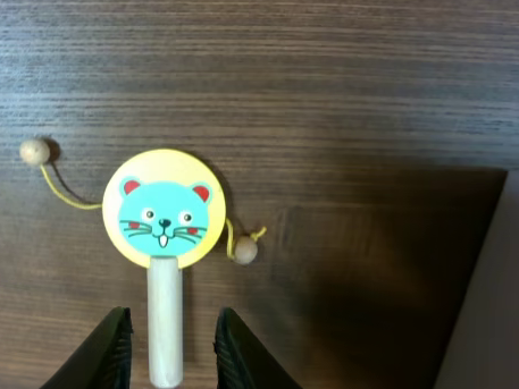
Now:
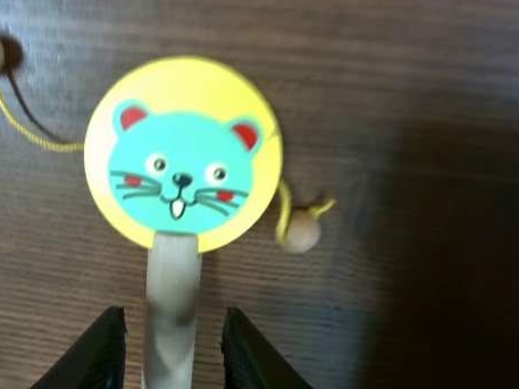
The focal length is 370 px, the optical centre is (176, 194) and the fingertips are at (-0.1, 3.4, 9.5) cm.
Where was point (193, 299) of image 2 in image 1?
[178, 301]
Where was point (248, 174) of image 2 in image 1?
[205, 216]
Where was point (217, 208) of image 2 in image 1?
[188, 238]
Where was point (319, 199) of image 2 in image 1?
[256, 227]
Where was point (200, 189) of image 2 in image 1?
[176, 228]
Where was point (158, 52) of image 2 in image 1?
[144, 144]
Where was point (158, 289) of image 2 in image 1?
[154, 295]
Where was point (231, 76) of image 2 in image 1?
[189, 157]
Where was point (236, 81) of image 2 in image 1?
[193, 160]
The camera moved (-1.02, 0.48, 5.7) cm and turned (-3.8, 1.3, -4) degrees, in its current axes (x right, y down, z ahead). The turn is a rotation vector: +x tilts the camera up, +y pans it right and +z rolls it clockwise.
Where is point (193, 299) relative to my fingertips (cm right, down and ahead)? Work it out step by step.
In image 1: (178, 301)
Lens distortion: small
With the camera's turn undone = (178, 301) rotated by (3.8, -1.3, 4) degrees = (163, 275)
Disparity in x = 163 − 193 = -30 px
Pixels from centre = 163 − 176 = -13 px
Depth = (focal length × move right − pixels from centre × move ahead) ÷ disparity = (370 × (-1.02) − (-13) × 5.7) ÷ (-30) = (-377.4 − (-74.1)) ÷ (-30) = -303.3 ÷ (-30) = 10.1 cm
Right of the camera = (x − centre x) × depth ÷ focal length = (193 − 176) × 10.1 ÷ 370 = 0.5 cm
Down from the camera = (y − centre y) × depth ÷ focal length = (299 − 194) × 10.1 ÷ 370 = 2.9 cm
From the fingertips = (right, down, depth) − fingertips = (0.5, 2.9, 10.1) − (-0.1, 3.4, 9.5) = (0.6, -0.5, 0.6) cm
Would the fingertips close on that exact spot? maybe
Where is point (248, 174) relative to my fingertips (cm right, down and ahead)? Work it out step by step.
In image 1: (205, 216)
Lens distortion: small
With the camera's turn undone = (205, 216) rotated by (3.8, -1.3, 4) degrees = (196, 193)
Disparity in x = 196 − 248 = -52 px
Pixels from centre = 196 − 176 = 20 px
Depth = (focal length × move right − pixels from centre × move ahead) ÷ disparity = (370 × (-1.02) − 20 × 5.7) ÷ (-52) = (-377.4 − 114) ÷ (-52) = -491.4 ÷ (-52) = 9.4 cm
Right of the camera = (x − centre x) × depth ÷ focal length = (248 − 176) × 9.4 ÷ 370 = 1.8 cm
Down from the camera = (y − centre y) × depth ÷ focal length = (174 − 194) × 9.4 ÷ 370 = -0.5 cm
From the fingertips = (right, down, depth) − fingertips = (1.8, -0.5, 9.4) − (-0.1, 3.4, 9.5) = (1.9, -3.9, -0.1) cm
Would the fingertips close on that exact spot? no
